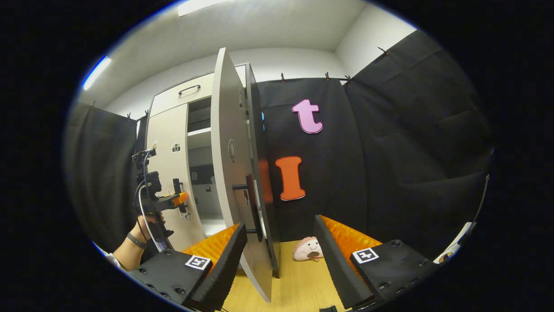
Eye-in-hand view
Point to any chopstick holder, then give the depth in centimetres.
Not visible

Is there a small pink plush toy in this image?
Yes

